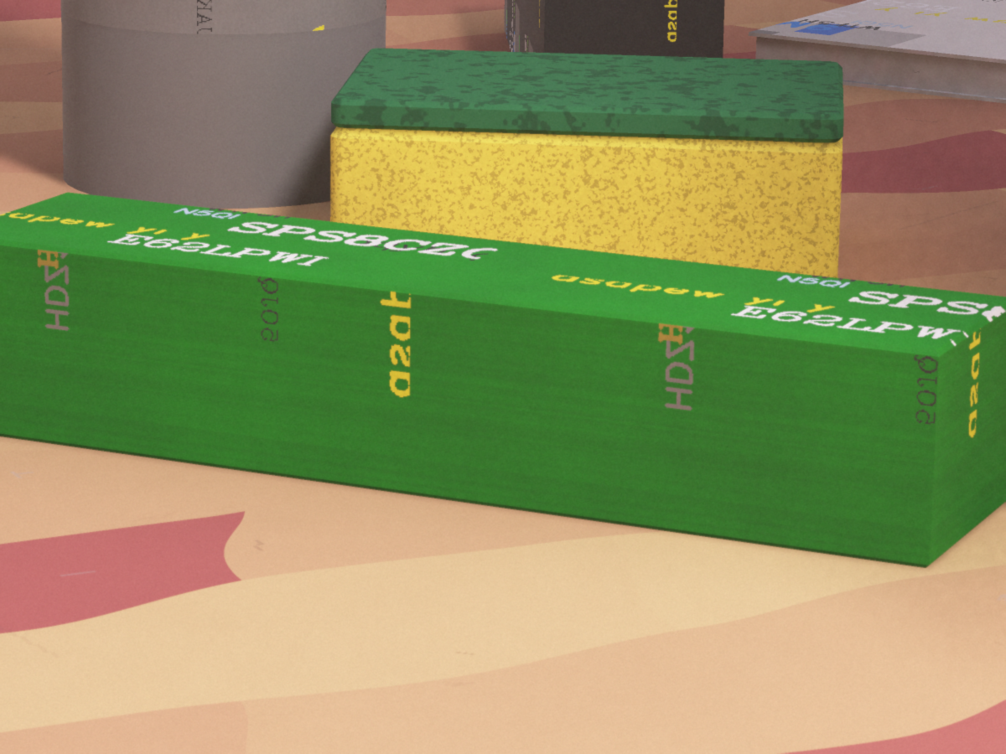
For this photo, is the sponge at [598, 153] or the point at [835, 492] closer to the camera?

The point at [835, 492].

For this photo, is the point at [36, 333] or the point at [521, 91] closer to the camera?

The point at [36, 333].

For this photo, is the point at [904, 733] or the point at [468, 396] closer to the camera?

The point at [904, 733].

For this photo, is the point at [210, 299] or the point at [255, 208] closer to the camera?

The point at [210, 299].

